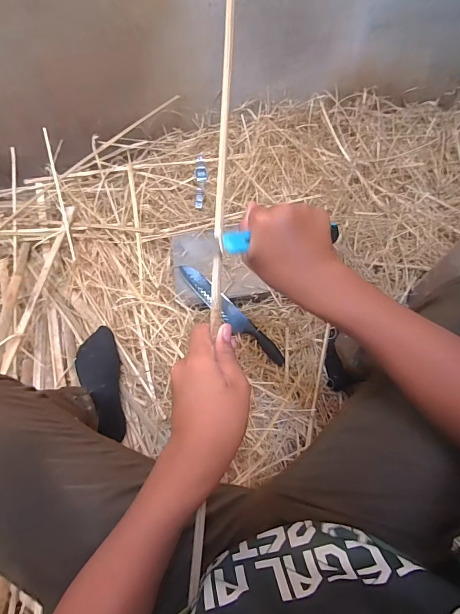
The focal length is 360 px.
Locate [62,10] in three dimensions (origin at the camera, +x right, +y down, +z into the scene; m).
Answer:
(-0.337, -0.596, 0.735)

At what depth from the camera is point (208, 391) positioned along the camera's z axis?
12.06 inches

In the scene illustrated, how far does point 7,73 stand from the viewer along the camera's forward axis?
31.52 inches

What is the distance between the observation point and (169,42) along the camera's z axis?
824 mm

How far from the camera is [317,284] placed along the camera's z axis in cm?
35.5

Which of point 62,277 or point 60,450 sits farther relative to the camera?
point 62,277

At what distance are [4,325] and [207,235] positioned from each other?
1.519 feet

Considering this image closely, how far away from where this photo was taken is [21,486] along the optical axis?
0.324 m

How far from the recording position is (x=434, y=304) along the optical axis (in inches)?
16.78

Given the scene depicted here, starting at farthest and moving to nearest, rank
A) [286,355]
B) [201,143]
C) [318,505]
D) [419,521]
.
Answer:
1. [201,143]
2. [286,355]
3. [318,505]
4. [419,521]

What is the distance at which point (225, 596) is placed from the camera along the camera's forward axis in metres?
0.281

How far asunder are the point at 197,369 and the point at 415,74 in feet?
3.517

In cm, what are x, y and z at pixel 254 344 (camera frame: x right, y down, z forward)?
(5.3, 8.1, 76.9)

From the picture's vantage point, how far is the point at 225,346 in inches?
13.57

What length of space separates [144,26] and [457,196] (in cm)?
86.5

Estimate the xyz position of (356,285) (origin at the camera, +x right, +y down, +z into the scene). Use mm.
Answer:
(123, -21, 346)

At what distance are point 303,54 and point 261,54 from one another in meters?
0.107

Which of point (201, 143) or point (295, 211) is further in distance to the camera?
point (201, 143)

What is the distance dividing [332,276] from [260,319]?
44.3cm

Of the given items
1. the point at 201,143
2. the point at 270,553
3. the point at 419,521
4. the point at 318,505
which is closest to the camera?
the point at 270,553

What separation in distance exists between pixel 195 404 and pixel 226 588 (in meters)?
0.152

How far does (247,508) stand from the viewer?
16.95 inches

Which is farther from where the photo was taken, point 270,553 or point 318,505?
point 318,505
